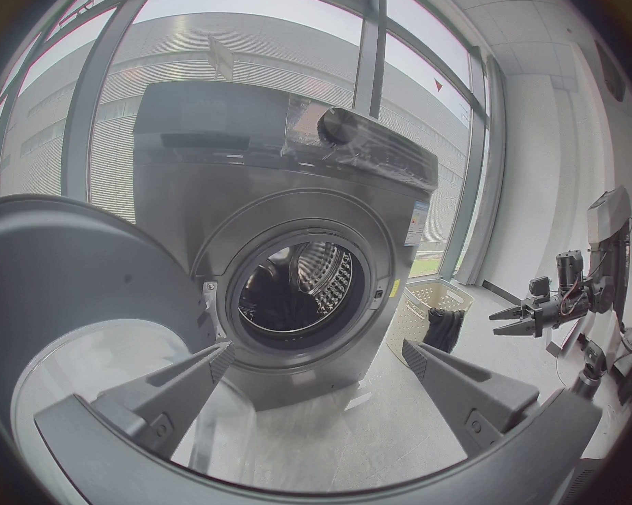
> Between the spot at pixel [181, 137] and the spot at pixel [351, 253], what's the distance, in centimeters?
approx. 35.0 cm
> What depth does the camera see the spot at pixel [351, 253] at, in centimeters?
approx. 36.5 cm
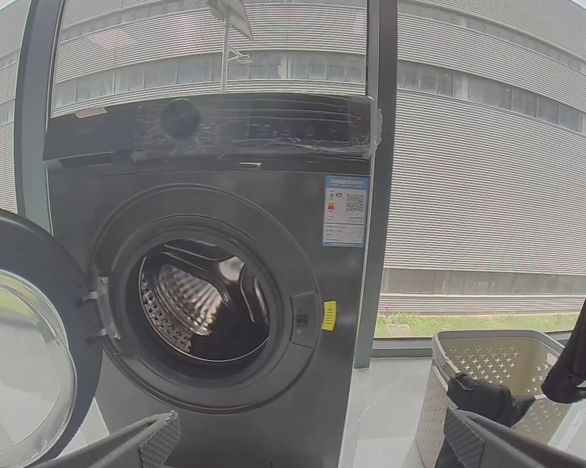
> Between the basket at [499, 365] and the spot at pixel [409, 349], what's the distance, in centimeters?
approx. 49.0 cm
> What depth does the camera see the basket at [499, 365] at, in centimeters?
approx. 66.4 cm
